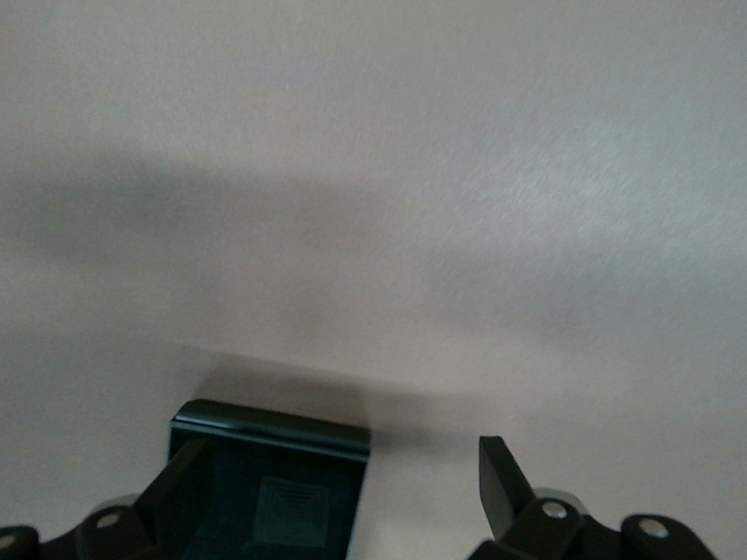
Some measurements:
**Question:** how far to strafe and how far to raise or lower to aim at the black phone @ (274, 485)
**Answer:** 2.6 cm left, 1.3 cm down

